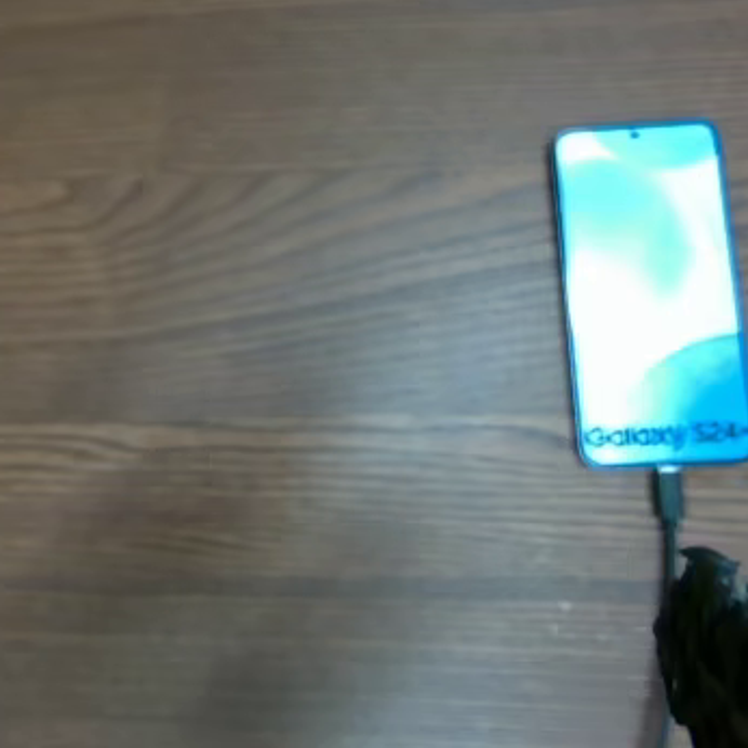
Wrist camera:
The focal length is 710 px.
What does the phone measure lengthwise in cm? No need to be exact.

16

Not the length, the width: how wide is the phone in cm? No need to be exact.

8

